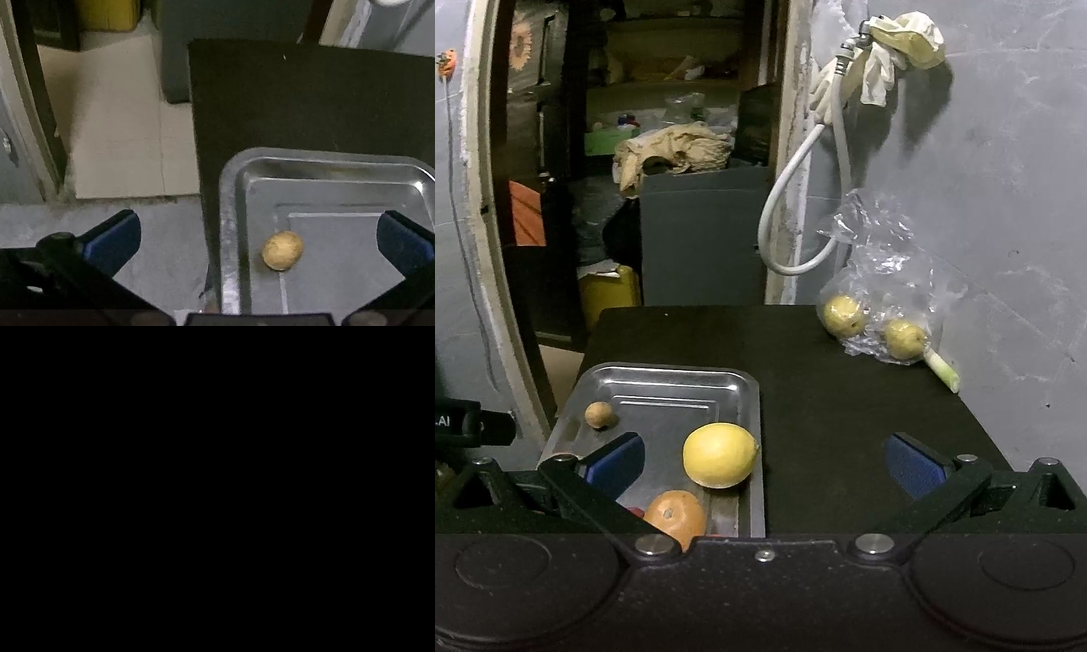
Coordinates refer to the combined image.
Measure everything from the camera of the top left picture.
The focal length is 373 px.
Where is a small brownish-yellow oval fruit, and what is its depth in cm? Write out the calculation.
Position in the image: (282, 250)
Endpoints: (266, 266), (298, 235)
Span in pixels = √((298 − 266)² + (266 − 235)²) = 45 px
True span ≈ 3.0 cm
Distance = focal length × true span / span in pixels = 373 × 3.0 / 45 = 24.9 cm
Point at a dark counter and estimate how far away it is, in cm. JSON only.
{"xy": [356, 97], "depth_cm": 39.6}
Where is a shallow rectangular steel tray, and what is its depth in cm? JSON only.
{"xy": [336, 165], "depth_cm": 31.0}
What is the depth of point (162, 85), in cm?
130.1
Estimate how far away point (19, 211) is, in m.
0.944
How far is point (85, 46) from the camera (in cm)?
148.1
